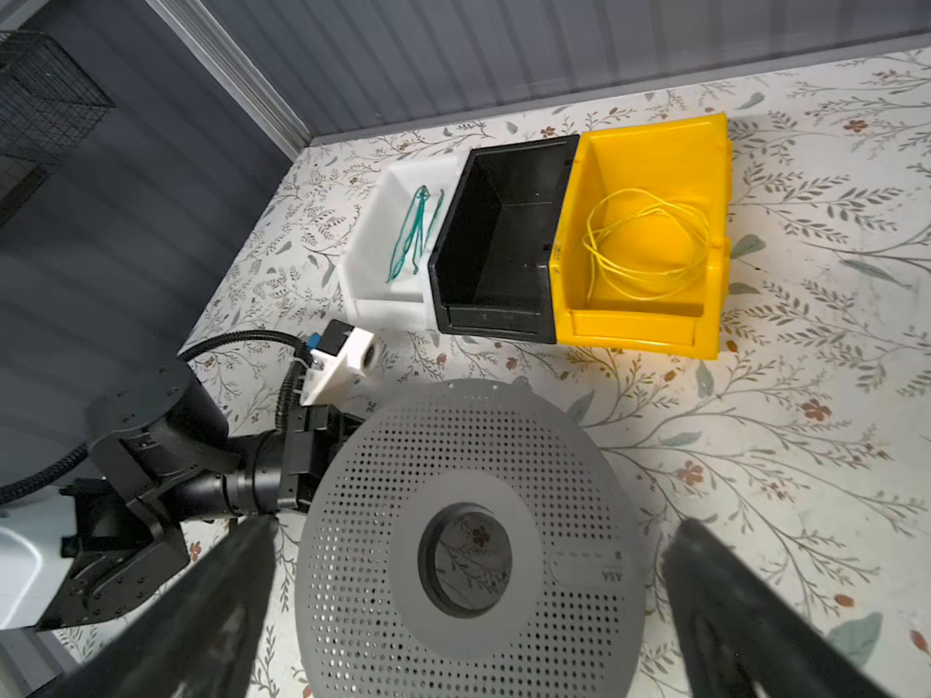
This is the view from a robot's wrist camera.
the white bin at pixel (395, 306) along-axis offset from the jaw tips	353 mm
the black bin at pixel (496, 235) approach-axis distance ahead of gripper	424 mm
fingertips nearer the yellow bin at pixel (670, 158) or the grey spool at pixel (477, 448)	The grey spool
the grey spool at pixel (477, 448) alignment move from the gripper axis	7 mm right; 132 mm down
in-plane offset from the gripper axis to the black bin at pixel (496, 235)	34 mm right; 103 mm down
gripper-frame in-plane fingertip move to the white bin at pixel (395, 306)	73 mm left; 148 mm down
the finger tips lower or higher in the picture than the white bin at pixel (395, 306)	Lower
